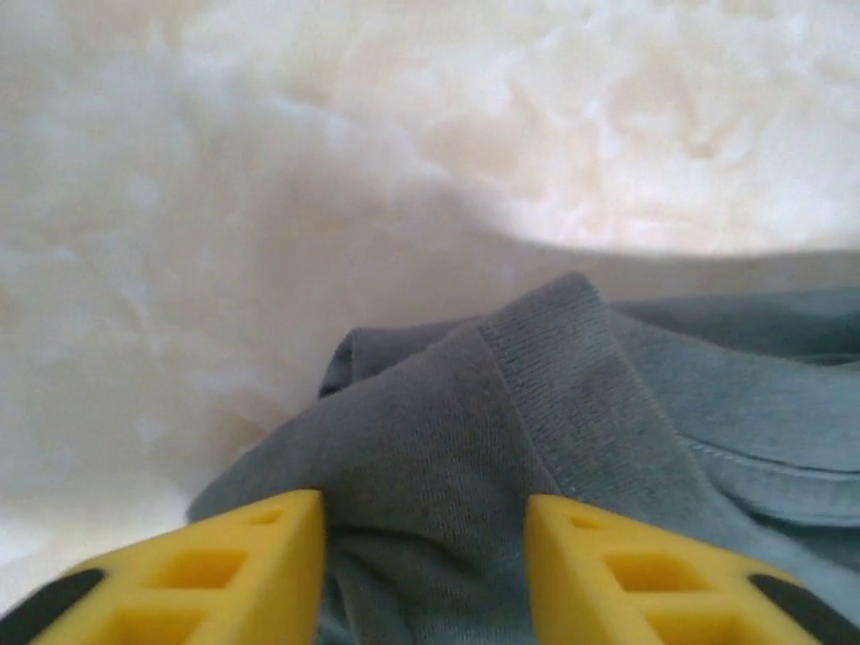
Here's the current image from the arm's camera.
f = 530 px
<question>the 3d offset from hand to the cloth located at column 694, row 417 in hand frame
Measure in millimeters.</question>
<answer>right: 58 mm; up: 5 mm; forward: 25 mm</answer>
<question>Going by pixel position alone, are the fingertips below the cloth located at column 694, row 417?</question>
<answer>yes</answer>
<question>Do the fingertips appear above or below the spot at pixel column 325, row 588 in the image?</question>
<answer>above</answer>
